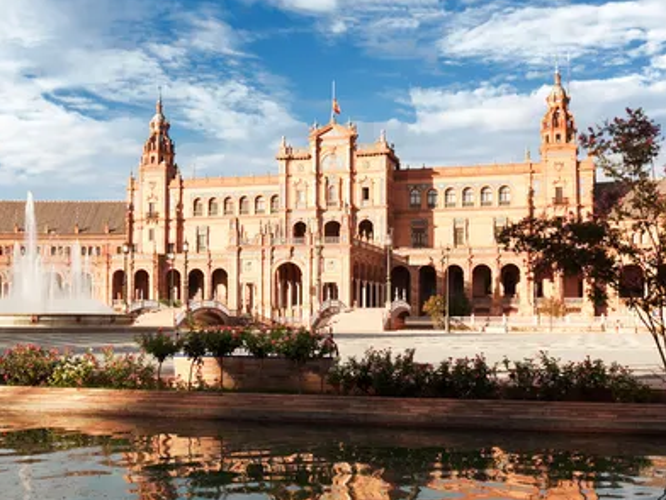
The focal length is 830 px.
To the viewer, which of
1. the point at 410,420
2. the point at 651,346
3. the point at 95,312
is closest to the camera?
the point at 410,420

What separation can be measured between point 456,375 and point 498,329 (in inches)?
1732

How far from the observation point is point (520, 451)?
1195 centimetres

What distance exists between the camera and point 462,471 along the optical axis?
34.7ft

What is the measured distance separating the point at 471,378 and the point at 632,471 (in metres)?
4.35

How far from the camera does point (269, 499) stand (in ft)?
29.5

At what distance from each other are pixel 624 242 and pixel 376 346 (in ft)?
67.8

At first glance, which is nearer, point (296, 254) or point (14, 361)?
point (14, 361)

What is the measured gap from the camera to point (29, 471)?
10120 mm

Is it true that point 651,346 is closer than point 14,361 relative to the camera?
No

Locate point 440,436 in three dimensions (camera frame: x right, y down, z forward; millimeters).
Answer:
(1666, 2891, 13006)

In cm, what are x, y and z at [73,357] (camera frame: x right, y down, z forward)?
(-540, 225, 1694)

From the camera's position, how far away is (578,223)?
15182mm

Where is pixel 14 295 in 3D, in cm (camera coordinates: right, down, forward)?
(-2032, 287, 5158)

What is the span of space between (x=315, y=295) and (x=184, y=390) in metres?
54.1

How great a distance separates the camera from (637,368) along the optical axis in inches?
893

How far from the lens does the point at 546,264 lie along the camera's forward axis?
1523cm

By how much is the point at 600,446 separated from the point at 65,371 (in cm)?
987

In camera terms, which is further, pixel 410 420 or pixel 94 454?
pixel 410 420

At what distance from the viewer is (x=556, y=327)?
58.3 metres

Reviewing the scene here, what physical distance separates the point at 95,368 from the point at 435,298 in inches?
1985

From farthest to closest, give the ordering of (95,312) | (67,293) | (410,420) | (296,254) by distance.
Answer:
1. (296,254)
2. (67,293)
3. (95,312)
4. (410,420)

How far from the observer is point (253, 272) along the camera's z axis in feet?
236
